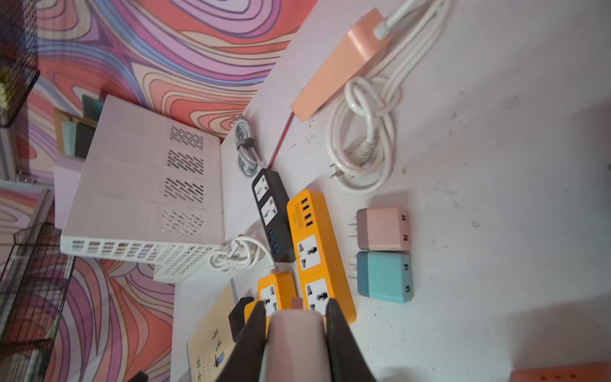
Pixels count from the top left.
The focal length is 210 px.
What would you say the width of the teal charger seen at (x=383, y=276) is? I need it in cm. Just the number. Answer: 5
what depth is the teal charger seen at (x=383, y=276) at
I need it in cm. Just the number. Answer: 21
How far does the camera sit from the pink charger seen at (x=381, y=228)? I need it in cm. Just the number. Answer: 22
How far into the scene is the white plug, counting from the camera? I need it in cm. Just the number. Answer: 7
